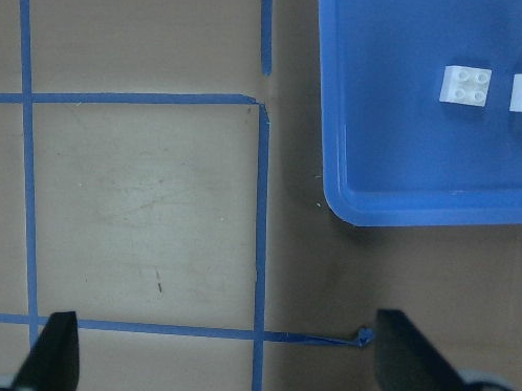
- distance, fingertips to the white block seen at (464, 84): 14.4 inches
